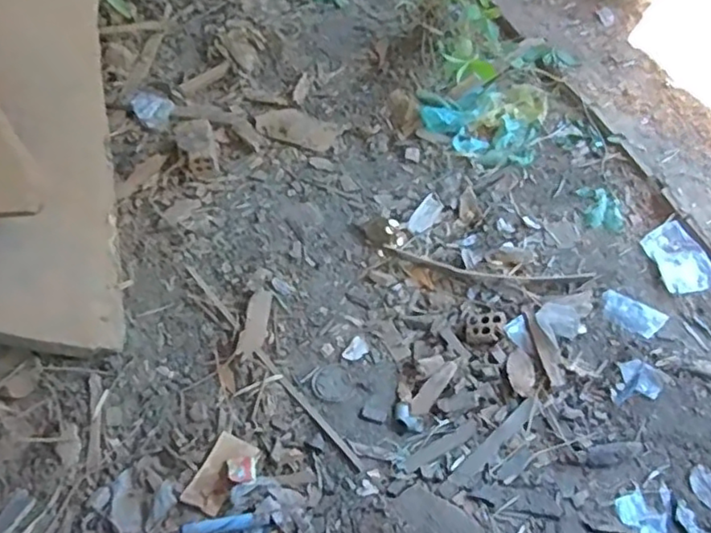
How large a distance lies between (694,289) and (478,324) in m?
0.568

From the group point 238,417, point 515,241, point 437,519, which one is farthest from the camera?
point 515,241

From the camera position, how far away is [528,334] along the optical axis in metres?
1.511

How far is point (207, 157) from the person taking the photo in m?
1.899

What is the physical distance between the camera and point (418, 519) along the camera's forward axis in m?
1.223

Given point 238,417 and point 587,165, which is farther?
point 587,165

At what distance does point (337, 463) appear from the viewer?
1330mm

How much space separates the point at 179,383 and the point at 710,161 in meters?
1.604

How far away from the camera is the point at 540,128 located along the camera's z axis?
195.3 centimetres

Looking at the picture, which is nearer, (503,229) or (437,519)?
(437,519)

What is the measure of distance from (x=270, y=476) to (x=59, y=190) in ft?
2.809

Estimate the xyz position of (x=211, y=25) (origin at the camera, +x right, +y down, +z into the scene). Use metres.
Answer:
(-0.526, -0.896, 2.441)

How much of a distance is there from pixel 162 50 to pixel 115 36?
0.167 m

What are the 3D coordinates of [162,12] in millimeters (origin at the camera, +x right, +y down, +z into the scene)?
(-706, -946, 2469)

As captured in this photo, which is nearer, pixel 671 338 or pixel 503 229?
pixel 671 338

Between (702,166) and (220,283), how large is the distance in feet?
4.642

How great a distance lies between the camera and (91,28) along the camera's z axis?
2.072 m

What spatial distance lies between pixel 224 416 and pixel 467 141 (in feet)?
3.638

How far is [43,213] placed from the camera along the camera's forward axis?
4.959 ft

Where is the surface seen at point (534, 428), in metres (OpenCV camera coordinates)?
(0.399, 0.362, 1.353)

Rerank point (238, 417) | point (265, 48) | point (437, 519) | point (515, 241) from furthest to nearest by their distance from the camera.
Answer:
point (265, 48) → point (515, 241) → point (238, 417) → point (437, 519)

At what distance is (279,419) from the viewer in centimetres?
140.8

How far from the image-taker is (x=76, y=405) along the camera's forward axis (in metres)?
1.450
